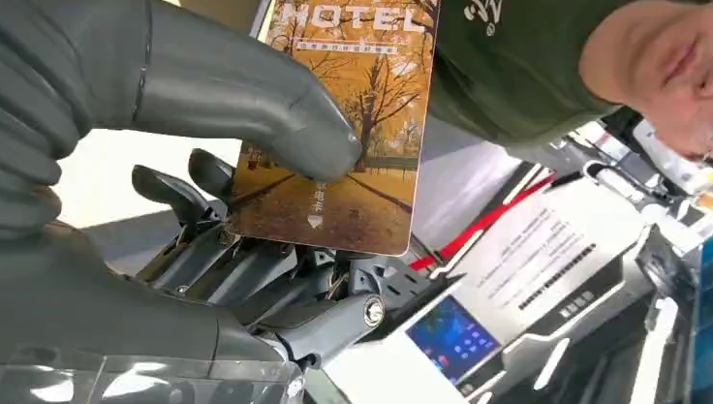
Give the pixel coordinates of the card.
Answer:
(385, 108)

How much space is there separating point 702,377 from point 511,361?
216.40 inches

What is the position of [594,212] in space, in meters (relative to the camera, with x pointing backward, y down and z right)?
(-6.883, 0.179, 3.886)

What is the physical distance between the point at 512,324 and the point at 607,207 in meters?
2.94

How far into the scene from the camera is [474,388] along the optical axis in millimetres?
8437

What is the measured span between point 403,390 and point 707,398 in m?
2.18

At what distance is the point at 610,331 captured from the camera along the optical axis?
682.9cm

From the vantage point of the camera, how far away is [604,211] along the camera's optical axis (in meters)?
6.80

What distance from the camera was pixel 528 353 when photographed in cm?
806.4

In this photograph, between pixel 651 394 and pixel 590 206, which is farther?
pixel 590 206

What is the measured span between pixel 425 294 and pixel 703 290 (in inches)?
199.89

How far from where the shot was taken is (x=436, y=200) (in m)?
5.11

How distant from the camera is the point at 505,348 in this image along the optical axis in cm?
844.2

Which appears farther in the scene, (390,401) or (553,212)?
(553,212)

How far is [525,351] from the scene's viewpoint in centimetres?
810.6

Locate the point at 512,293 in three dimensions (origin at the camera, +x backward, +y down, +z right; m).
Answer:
(-8.105, 1.773, 3.032)

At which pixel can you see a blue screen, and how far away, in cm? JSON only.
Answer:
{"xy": [455, 336], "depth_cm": 881.0}

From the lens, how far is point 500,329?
850.5cm

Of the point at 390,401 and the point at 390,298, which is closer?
the point at 390,298
